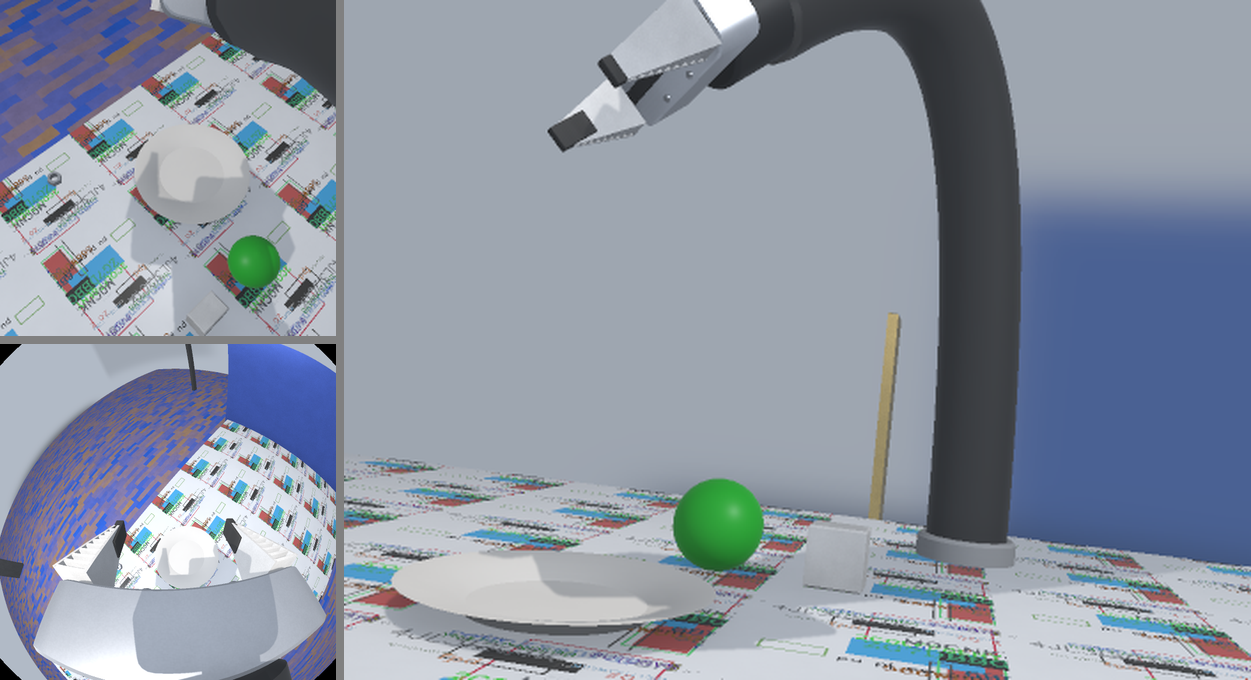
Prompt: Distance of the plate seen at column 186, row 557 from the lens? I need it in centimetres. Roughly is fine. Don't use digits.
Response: Thirty-seven centimetres

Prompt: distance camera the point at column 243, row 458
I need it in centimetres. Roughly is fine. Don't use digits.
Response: Forty-five centimetres

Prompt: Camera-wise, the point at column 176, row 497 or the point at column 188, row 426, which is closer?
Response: The point at column 176, row 497

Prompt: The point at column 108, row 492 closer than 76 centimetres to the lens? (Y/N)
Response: N

